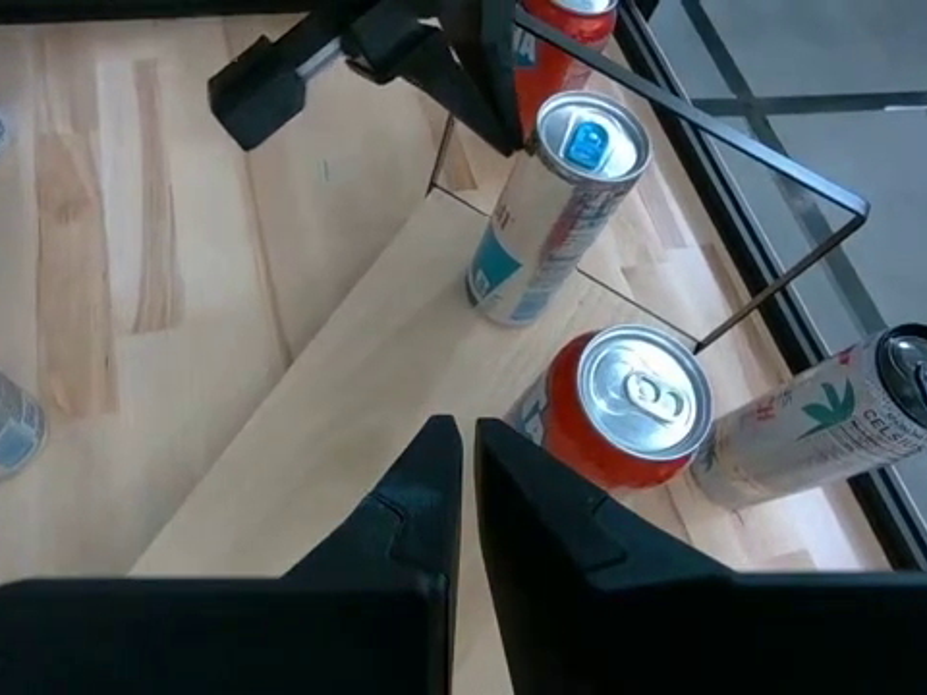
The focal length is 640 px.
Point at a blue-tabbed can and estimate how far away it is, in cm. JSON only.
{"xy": [584, 161], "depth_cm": 26.8}
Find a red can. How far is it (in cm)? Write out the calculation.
Position in the image: (613, 408)
Endpoints: (556, 356), (692, 454)
Apparent span = √((692 − 556)² + (454 − 356)²) = 168 px
Actual span ≈ 6.1 cm
Distance from the camera = focal length × actual span / apparent span = 640 × 6.1 / 168 = 23.2 cm
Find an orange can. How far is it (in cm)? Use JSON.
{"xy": [549, 74], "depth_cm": 43.5}
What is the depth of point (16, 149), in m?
0.433
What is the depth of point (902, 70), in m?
2.073
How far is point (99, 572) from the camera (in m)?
0.330
